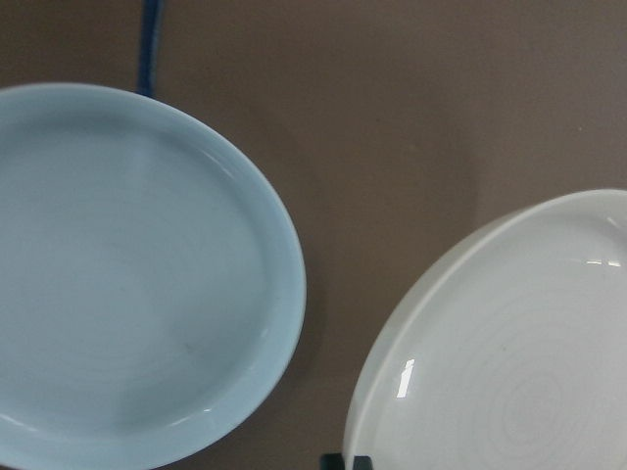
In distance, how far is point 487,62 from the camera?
258 mm

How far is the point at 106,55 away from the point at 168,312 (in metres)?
0.122

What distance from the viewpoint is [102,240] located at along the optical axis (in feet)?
0.704

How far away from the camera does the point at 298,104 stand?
232mm

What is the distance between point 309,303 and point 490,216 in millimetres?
125

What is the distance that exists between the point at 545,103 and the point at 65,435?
319 millimetres

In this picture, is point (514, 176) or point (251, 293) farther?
point (514, 176)

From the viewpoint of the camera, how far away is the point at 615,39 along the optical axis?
11.05 inches

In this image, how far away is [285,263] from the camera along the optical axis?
235 millimetres

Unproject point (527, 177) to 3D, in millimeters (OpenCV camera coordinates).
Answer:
(133, -41, 286)

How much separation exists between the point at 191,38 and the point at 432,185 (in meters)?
0.149

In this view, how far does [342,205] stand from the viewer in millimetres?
253

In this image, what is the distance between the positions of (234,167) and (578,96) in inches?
8.59

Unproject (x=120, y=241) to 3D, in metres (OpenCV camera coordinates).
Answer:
(-0.091, -0.001, 0.217)

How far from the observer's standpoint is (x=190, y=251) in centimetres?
22.8

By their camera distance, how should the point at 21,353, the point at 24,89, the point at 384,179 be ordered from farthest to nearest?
1. the point at 384,179
2. the point at 21,353
3. the point at 24,89

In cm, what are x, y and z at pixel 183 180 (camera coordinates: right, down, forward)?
(-6.1, -3.0, 21.8)

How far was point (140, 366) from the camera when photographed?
23.3 centimetres

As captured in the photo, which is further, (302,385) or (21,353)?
(302,385)

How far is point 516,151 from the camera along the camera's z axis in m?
0.279

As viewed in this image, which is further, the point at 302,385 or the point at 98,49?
the point at 302,385

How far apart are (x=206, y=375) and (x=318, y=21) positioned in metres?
0.189

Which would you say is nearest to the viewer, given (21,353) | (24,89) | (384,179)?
(24,89)
